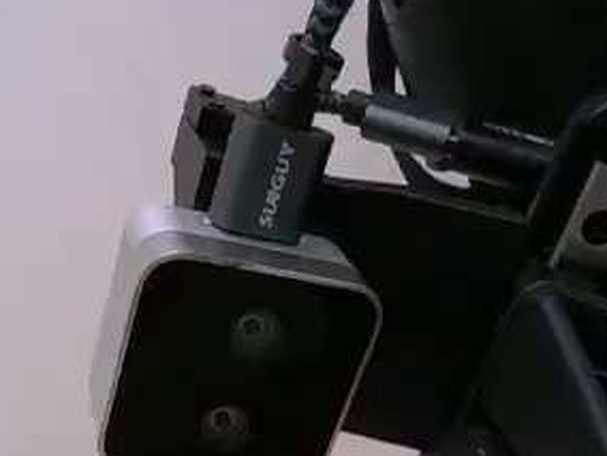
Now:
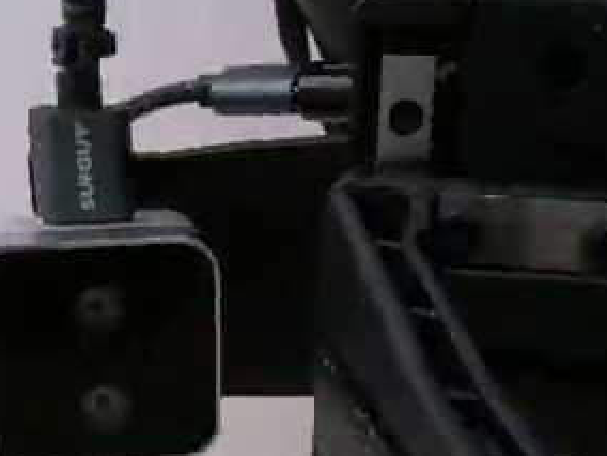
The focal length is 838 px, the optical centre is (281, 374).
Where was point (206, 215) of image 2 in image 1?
moved
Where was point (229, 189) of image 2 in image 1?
moved
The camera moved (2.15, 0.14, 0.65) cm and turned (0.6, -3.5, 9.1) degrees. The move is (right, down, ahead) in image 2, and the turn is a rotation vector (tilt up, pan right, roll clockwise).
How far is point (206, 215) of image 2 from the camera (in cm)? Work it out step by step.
In image 1: it moved, so can't triangulate
Depth by eye ≈ 15.5 cm
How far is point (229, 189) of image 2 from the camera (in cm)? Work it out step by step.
In image 1: it moved, so can't triangulate
Depth by eye ≈ 15.5 cm
